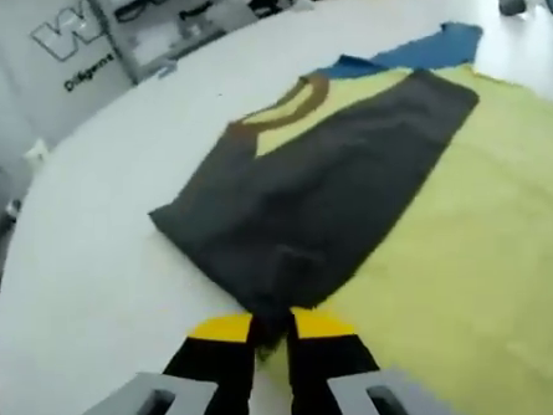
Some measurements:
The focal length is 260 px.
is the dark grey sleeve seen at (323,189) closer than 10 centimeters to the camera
no
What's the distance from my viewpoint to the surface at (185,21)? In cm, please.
202.4 centimeters
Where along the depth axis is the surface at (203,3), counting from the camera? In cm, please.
201.6 centimeters
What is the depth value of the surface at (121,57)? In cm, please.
182.3 centimeters
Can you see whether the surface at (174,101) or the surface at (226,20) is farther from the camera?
the surface at (226,20)
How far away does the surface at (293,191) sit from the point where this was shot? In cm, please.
17.8 centimeters
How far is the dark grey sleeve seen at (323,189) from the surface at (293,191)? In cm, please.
2.0 centimeters
